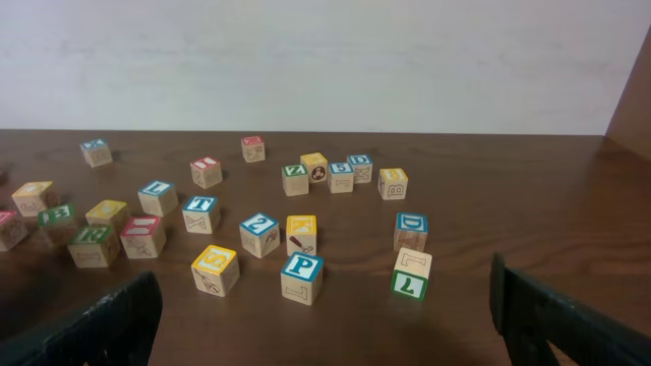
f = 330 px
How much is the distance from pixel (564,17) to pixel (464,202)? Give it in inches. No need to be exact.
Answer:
15in
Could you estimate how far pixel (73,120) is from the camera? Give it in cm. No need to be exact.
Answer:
60cm
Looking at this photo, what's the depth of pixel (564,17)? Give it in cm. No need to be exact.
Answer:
54cm
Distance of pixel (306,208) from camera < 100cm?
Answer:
yes
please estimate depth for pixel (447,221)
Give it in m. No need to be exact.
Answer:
0.41m
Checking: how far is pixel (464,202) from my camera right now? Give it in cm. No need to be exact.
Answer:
44cm
